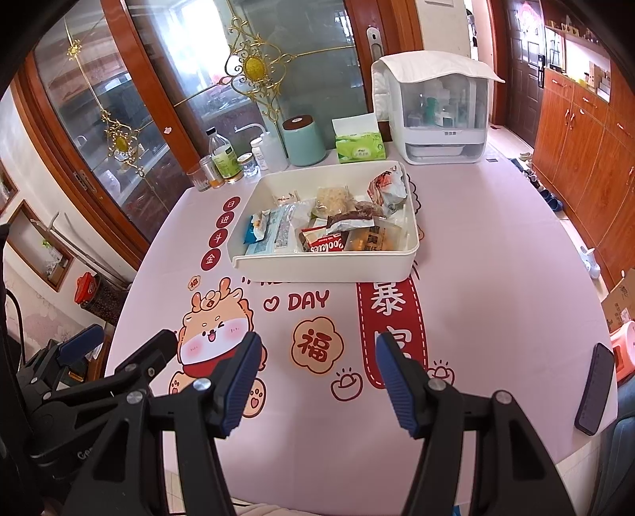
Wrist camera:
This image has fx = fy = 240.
Give me the depth of the point at <275, 88>. In cm, please. Reply in plain English.
The distance from the camera to the point at <275, 88> is 55.8 cm.
What is the depth value of the point at <311, 366> in cm? Reply in plain English.
Measured from the camera, the point at <311, 366> is 33.7 cm away.
camera to the point at <315, 469> distance pls
In cm, please. Reply in plain English.
The range from the camera to the point at <315, 469> is 24.7 cm.
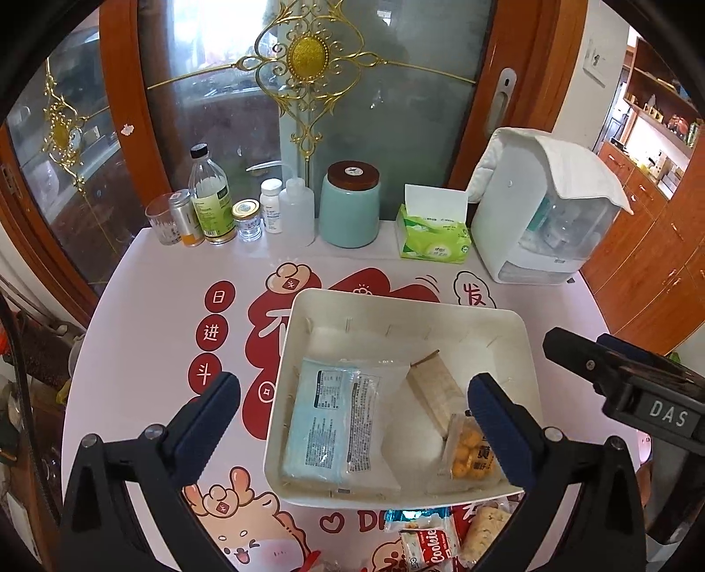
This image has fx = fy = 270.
Give me the depth of the point at <289, 470>. In cm, please. Reply in plain English.
The distance from the camera to the point at <289, 470> is 24.6 cm.
What is the depth value of the point at <188, 242> in cm? Reply in plain English.
Measured from the camera, the point at <188, 242> is 46.7 cm away.
camera to the point at <285, 310> distance pls
In cm, please. Reply in plain English.
The range from the camera to the point at <285, 310> is 41.2 cm.
